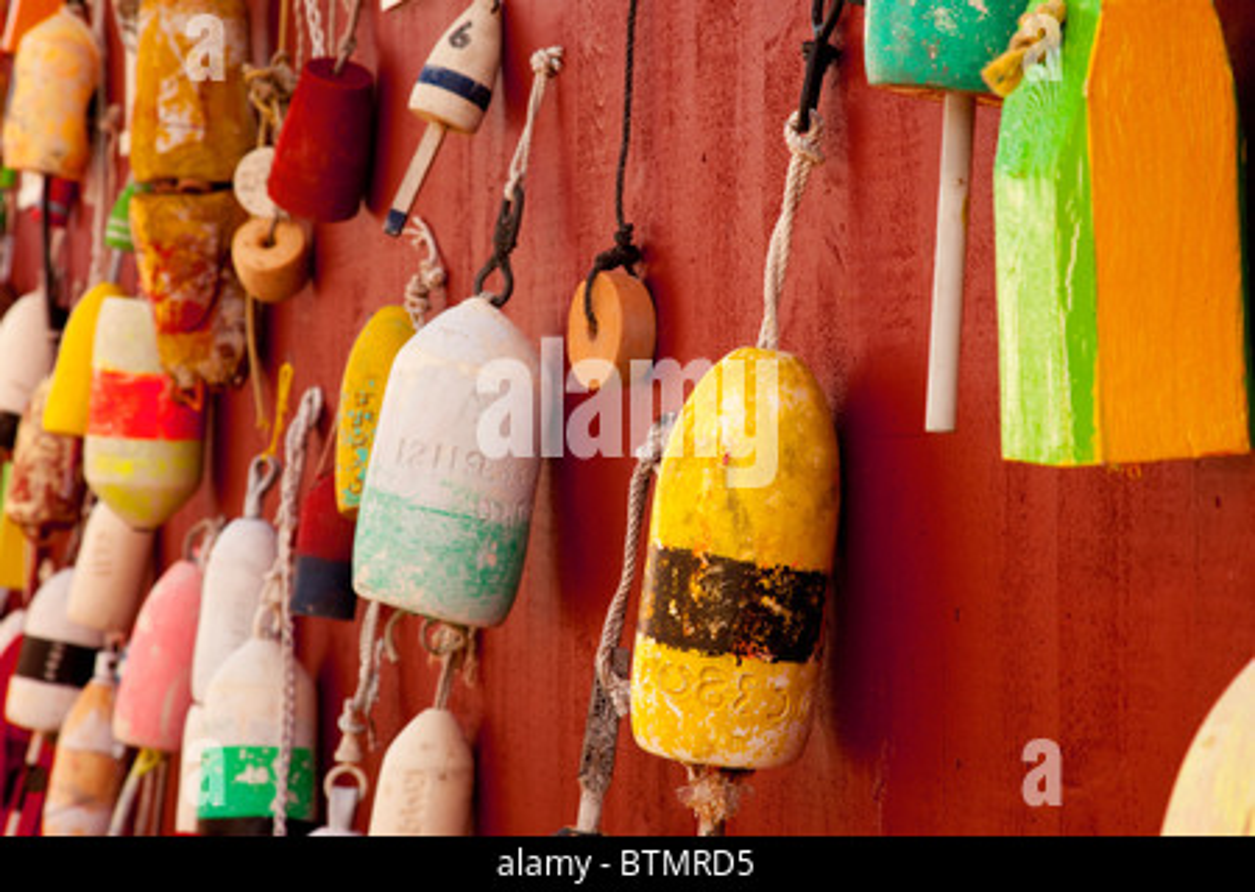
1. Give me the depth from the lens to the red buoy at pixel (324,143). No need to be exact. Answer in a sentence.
Relative to the camera, the red buoy at pixel (324,143) sits at a depth of 8 ft.
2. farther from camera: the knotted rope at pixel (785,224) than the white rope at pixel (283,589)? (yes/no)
no
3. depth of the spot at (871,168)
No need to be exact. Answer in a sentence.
Along the camera's viewing axis, the spot at (871,168) is 6 ft out.
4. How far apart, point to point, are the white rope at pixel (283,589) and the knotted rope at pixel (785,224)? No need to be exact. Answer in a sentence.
The white rope at pixel (283,589) and the knotted rope at pixel (785,224) are 3 ft apart.
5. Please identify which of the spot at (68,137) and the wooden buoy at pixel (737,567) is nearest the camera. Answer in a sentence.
Of the spot at (68,137) and the wooden buoy at pixel (737,567), the one in front from the camera's view is the wooden buoy at pixel (737,567).
